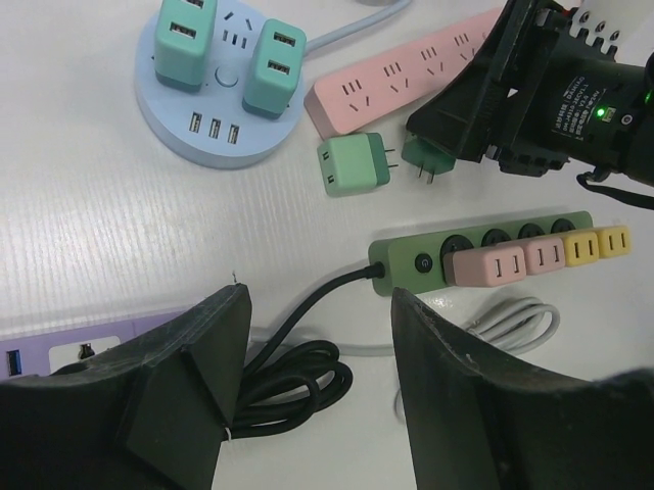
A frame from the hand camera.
1. If every pixel's x is replaced by the image width minus x, which side of the purple power strip does the teal plug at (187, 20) land on, right or left?
left
2. If I flick the round blue socket hub sideways toward whichever left-or-right border of the image is farthest, does it go right or left?
right
3. Would the horizontal pixel coordinate of the centre be smaller than that of the round blue socket hub?
no
4. Sorting the purple power strip and the round blue socket hub by pixel row counted from the top, largest first, which ends up first in the list: the round blue socket hub or the purple power strip?
the purple power strip
5. In pixel coordinates where y counts downward from the top row, which of the teal plug or the round blue socket hub has the larger y value?
the round blue socket hub
6. Sliding the purple power strip straight sideways out of the frame, which way is the shorter trip, left or right?
left
